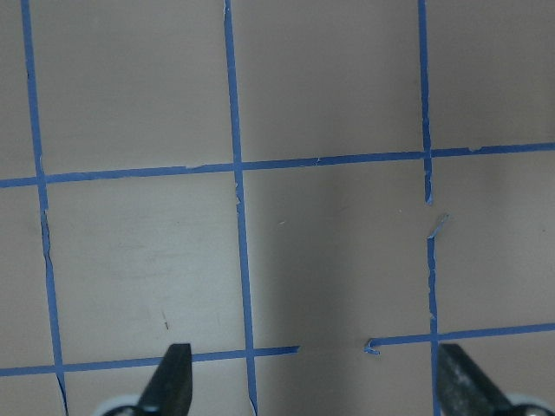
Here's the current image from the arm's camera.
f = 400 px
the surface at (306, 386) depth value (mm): 523
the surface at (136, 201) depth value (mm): 499
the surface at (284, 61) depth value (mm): 497
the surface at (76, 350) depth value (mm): 505
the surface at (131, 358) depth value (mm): 509
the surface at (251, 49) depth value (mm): 494
